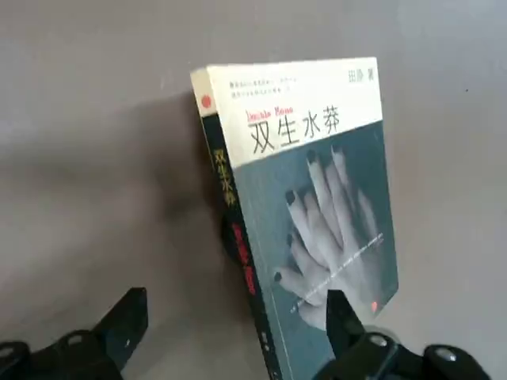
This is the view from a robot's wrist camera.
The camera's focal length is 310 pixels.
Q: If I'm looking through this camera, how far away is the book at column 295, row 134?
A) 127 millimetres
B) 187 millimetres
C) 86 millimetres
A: B)
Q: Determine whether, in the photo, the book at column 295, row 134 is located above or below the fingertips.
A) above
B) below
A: A)
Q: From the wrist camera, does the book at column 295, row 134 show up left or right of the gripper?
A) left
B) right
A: B)
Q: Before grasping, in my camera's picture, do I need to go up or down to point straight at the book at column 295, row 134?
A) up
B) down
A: A)
